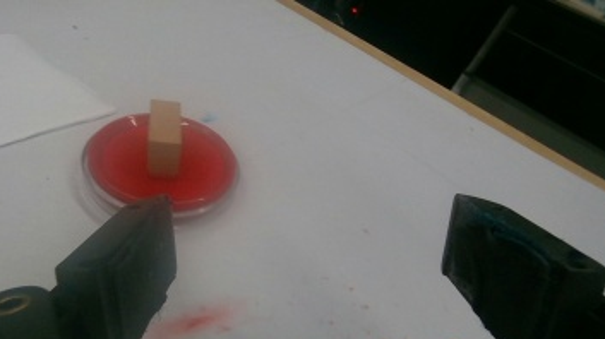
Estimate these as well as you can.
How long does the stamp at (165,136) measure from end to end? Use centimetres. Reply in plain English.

Estimated 3.9 cm.

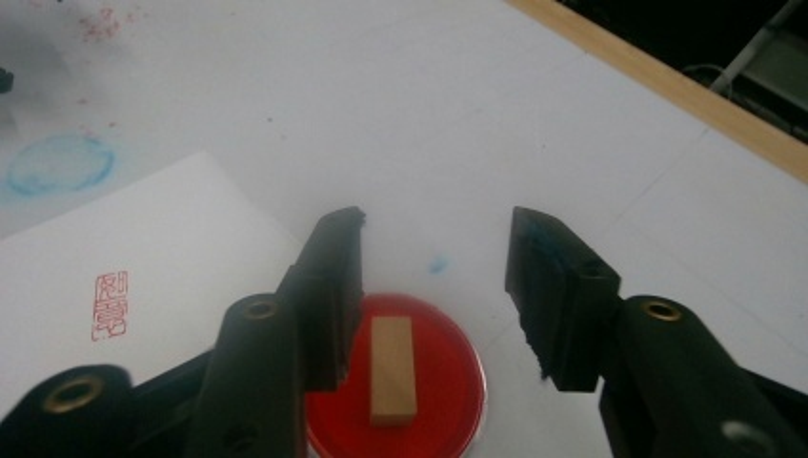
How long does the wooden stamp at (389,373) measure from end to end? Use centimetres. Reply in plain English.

Estimated 3.7 cm.

